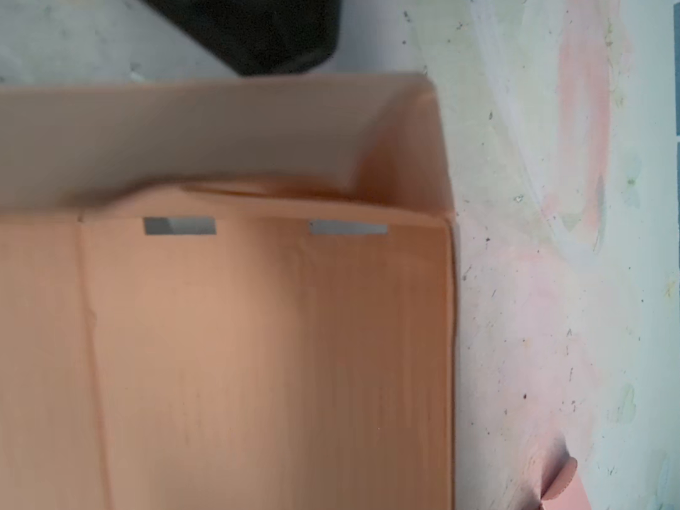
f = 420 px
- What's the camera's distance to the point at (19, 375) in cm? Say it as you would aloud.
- thirteen centimetres
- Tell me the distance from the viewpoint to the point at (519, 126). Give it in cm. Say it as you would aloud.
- twenty-four centimetres
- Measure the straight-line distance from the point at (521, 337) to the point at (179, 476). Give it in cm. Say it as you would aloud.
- nineteen centimetres
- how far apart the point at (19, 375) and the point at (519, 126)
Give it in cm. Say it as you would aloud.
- twenty-four centimetres
